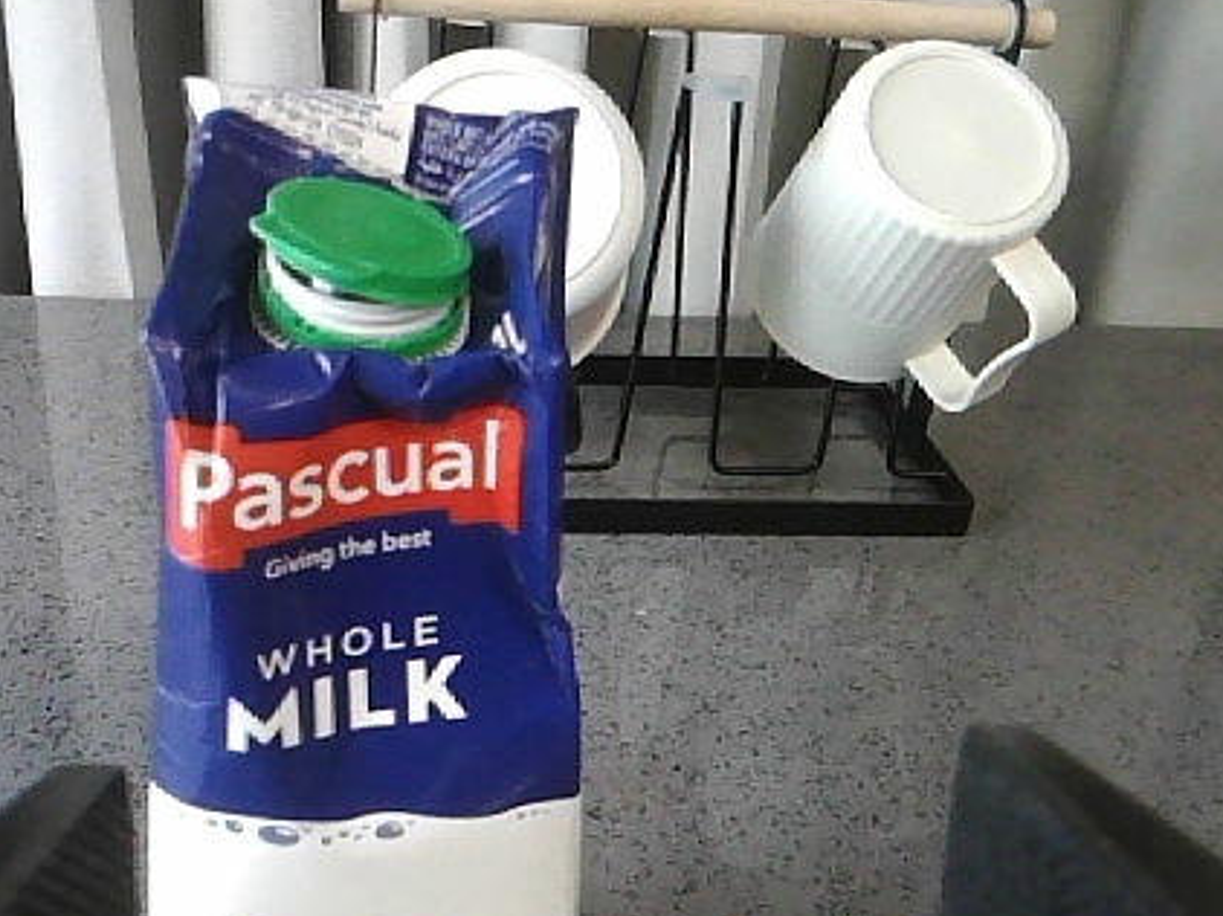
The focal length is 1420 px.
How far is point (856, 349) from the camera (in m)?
0.489
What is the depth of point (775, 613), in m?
0.465
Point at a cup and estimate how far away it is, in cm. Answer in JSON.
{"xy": [931, 178], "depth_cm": 43.2}
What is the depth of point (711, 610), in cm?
46.5
